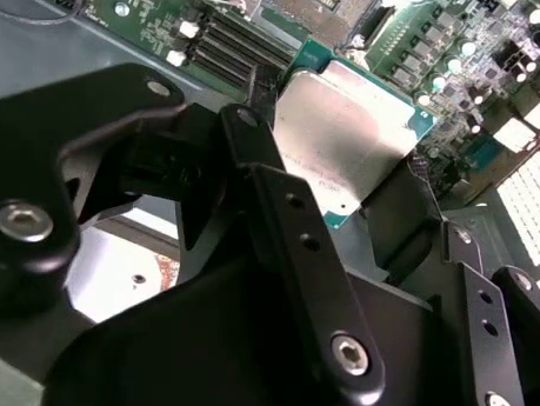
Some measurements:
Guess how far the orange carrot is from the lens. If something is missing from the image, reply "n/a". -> n/a
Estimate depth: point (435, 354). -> 9 cm
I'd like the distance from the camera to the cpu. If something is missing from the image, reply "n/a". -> 15 cm
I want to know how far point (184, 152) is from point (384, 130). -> 7 cm
